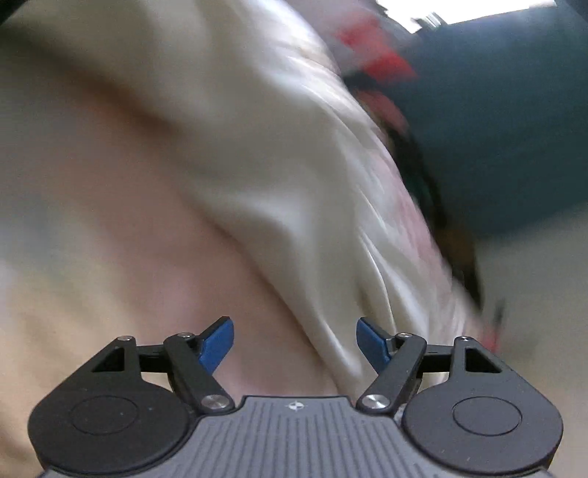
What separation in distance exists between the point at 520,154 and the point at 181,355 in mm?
1782

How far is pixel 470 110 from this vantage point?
42.77 inches

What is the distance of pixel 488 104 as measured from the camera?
1037 mm

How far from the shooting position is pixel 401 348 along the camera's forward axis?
87 millimetres

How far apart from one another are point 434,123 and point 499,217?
706 mm

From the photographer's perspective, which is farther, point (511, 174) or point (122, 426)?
point (511, 174)

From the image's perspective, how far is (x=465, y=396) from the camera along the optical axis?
0.177 feet

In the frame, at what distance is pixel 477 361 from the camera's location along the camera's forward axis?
2.95 inches

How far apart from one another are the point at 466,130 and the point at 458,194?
1.226 ft

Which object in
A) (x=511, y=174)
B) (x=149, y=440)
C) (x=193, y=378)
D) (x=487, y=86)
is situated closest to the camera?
(x=149, y=440)

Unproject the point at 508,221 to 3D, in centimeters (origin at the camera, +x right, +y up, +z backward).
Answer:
(130.4, 18.7, -131.2)

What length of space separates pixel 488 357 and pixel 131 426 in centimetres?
10.6

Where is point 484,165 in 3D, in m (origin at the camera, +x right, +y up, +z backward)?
(1.052, 0.480, -1.216)

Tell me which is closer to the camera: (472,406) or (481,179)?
(472,406)

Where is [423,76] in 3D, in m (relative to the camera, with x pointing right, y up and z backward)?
(0.631, 0.858, -1.042)

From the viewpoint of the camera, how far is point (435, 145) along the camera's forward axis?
4.062 ft

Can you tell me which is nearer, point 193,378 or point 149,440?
point 149,440

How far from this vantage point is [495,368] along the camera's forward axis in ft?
0.216

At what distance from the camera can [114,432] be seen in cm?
4.1

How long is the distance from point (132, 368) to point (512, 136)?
1756 millimetres

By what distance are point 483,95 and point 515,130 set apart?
0.279 m

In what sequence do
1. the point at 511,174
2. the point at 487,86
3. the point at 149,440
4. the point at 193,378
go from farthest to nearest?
the point at 511,174 → the point at 487,86 → the point at 193,378 → the point at 149,440

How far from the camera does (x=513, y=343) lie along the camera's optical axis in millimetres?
1310
